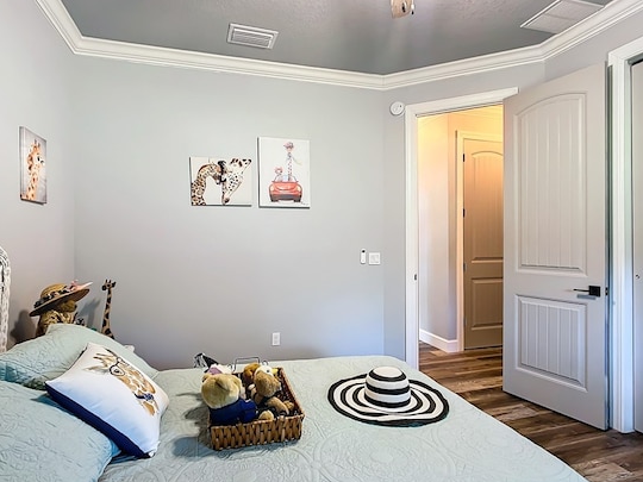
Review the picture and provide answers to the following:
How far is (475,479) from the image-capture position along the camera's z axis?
41.2 inches

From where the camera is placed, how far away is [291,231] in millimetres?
3212

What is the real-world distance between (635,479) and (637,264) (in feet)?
3.89

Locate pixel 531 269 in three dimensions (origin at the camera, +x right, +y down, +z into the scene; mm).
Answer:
(1550, 209, 2843)

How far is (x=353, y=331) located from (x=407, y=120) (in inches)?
74.4

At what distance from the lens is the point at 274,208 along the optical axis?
317 cm

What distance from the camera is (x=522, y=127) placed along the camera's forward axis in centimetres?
287

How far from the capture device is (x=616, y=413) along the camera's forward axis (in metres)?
2.43

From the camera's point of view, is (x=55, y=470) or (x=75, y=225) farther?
(x=75, y=225)

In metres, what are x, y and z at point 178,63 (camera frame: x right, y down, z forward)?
(-1.09, -1.34, 2.91)

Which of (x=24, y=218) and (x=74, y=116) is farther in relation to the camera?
(x=74, y=116)

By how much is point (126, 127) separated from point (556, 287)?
3.28m

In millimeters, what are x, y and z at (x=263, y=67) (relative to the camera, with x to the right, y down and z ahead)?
(-463, -1396, 3082)

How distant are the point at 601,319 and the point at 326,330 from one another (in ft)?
6.38

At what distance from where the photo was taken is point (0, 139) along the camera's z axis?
5.76 ft

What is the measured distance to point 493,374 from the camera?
3.57 metres

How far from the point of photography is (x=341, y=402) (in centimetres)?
154

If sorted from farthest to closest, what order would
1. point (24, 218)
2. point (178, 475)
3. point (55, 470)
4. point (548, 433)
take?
point (548, 433)
point (24, 218)
point (178, 475)
point (55, 470)

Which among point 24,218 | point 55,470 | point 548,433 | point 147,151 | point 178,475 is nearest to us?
point 55,470

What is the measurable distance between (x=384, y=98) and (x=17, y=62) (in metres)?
2.59

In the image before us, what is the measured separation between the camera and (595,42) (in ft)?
8.32

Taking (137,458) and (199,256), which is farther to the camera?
(199,256)

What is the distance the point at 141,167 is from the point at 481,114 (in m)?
3.62
